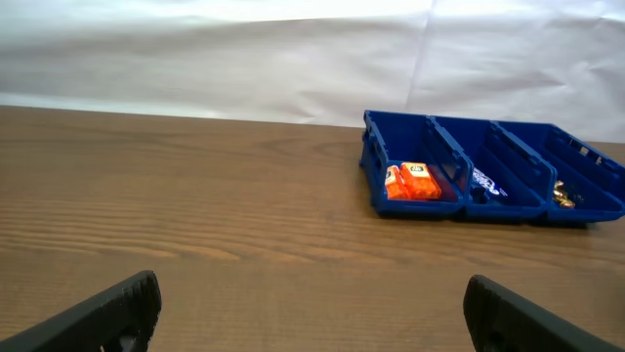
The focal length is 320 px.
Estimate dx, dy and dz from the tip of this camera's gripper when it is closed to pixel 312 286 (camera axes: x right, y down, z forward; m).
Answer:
(0.006, 0.066, 0.200)

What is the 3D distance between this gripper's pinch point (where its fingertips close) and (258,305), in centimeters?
19.8

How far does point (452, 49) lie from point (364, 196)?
1.024 ft

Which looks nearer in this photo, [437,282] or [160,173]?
[437,282]

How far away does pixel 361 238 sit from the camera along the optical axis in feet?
1.17

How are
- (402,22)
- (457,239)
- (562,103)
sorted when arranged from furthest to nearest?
(562,103)
(402,22)
(457,239)

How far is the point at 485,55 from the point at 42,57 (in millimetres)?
758

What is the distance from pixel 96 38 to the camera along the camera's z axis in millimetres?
522

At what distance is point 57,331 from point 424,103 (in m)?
0.61

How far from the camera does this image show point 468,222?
15.49 inches

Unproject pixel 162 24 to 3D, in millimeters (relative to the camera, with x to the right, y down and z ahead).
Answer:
(-233, -247, 511)

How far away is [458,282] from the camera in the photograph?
0.31 meters

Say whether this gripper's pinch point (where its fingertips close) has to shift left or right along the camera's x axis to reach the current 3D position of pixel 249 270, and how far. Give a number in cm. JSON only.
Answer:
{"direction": "left", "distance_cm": 5.5}

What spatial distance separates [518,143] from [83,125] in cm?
67.2

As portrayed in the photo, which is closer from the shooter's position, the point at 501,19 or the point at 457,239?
the point at 457,239

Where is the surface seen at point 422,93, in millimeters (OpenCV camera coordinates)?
(212, -151, 572)

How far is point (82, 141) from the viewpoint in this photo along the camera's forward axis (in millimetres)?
493

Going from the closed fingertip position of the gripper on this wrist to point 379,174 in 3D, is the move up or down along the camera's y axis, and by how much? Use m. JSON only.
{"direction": "up", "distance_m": 0.039}

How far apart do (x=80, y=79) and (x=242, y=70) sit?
0.29 m

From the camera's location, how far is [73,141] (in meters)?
0.49

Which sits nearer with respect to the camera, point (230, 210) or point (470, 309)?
point (470, 309)

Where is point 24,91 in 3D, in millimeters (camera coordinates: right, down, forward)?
(-503, -153, 563)

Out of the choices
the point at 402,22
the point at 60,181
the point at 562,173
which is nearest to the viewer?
the point at 60,181

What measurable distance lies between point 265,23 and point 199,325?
0.45 metres

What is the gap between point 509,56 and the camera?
53.9 cm

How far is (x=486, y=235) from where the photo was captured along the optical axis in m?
0.38

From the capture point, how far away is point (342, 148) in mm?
540
